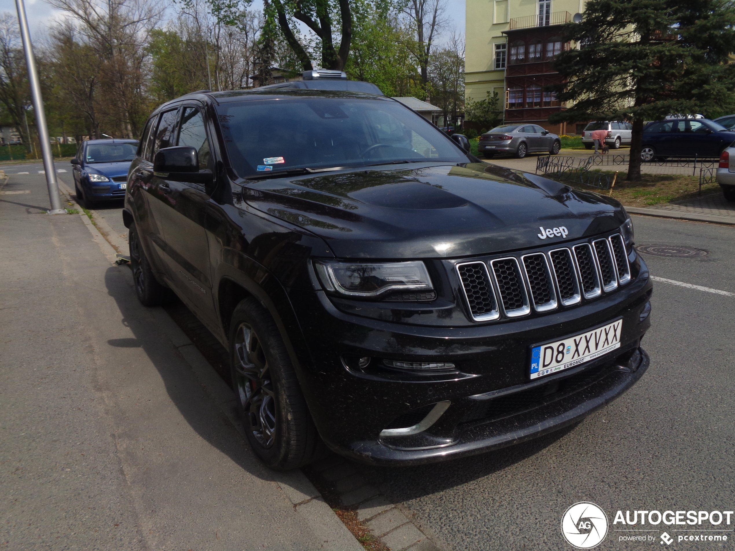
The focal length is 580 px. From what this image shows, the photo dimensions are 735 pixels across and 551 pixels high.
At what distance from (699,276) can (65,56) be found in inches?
2268

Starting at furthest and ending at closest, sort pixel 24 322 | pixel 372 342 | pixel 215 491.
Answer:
pixel 24 322 → pixel 215 491 → pixel 372 342

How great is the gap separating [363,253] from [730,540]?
186 centimetres

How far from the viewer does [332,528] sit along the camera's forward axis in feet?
7.94

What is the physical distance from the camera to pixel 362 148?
3.67 m

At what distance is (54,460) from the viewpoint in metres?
3.03

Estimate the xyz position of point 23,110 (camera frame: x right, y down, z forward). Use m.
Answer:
(-39.46, -18.91, 66.19)

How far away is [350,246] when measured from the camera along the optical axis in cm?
224

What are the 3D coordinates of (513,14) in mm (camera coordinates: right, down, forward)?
(11461, -20429, 45156)

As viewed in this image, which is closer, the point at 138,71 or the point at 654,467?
the point at 654,467

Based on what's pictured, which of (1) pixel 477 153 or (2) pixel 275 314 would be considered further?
(1) pixel 477 153

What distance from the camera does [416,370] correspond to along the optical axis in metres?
2.19

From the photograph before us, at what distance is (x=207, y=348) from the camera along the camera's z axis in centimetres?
457

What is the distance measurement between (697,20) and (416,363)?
47.5 feet

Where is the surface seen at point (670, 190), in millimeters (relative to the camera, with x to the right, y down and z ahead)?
(7099, -1991, 13484)

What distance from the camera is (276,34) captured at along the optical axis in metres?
24.9

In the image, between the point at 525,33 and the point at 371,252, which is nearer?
the point at 371,252

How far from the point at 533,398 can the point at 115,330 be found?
12.9ft

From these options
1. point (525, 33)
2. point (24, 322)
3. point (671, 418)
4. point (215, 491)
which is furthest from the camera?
point (525, 33)

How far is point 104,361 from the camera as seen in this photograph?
14.3 ft

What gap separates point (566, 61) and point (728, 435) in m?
13.2

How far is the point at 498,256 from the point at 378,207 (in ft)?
1.84

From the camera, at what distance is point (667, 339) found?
4.39 m
